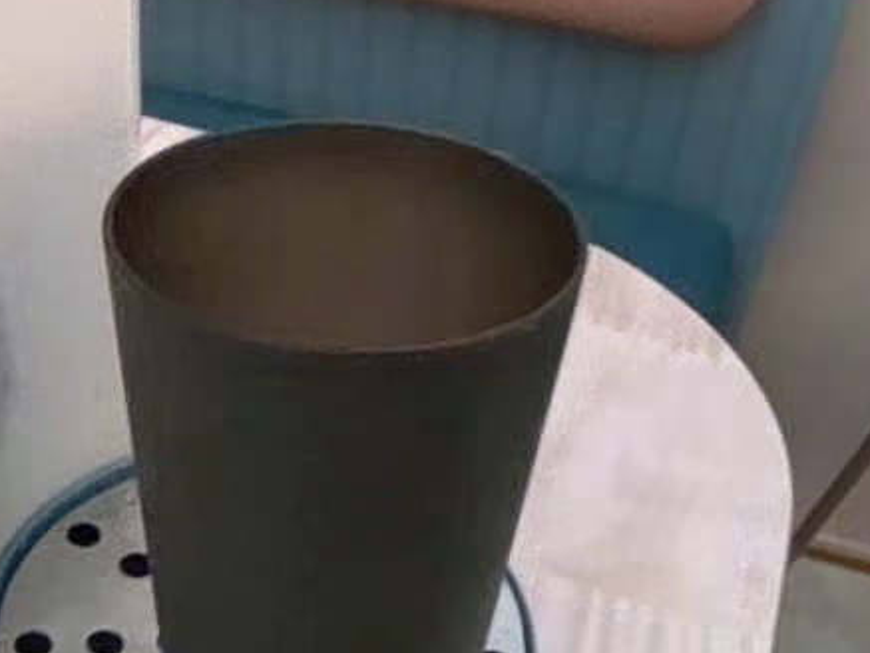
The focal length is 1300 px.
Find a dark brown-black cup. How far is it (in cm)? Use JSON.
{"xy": [345, 259], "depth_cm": 26.2}
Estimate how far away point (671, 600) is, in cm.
39.0
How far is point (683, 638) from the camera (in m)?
0.38
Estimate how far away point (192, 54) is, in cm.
132.4
